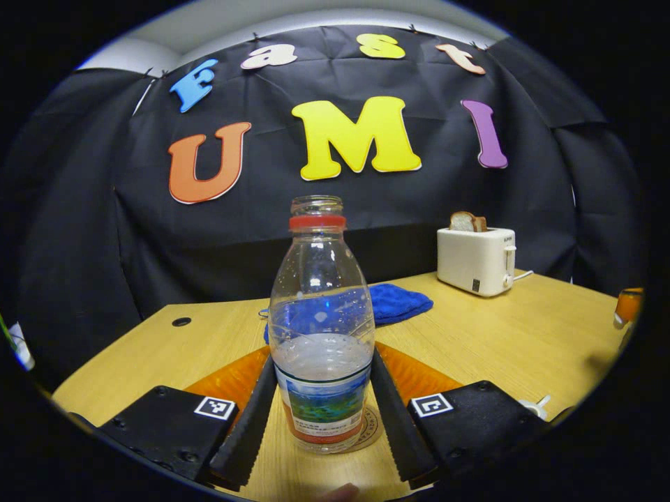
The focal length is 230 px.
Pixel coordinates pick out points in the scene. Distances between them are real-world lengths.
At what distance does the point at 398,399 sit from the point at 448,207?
2.069 ft

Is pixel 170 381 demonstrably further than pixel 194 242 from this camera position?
No

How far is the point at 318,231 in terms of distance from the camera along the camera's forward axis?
104 mm

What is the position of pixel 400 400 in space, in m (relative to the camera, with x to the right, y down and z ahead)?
(0.030, 0.073, 0.072)

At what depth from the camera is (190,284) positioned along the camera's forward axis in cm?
55.6

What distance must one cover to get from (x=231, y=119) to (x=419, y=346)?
816 mm

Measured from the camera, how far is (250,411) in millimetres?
64

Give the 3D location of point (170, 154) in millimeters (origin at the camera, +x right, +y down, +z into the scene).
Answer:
(-525, -359, 501)

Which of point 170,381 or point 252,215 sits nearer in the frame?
point 170,381

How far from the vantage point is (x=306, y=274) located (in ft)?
0.33

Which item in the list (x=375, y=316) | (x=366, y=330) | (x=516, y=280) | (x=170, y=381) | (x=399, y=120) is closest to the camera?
(x=366, y=330)

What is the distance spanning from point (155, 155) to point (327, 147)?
57.4cm

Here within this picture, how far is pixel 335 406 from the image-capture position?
92 millimetres

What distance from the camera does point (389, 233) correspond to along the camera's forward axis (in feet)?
1.90

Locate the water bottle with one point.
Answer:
[322,328]

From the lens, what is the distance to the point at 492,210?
58.9 centimetres

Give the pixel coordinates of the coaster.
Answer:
(369,429)

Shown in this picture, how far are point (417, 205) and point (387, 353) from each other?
535 millimetres

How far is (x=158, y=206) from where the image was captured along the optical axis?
1.632 feet
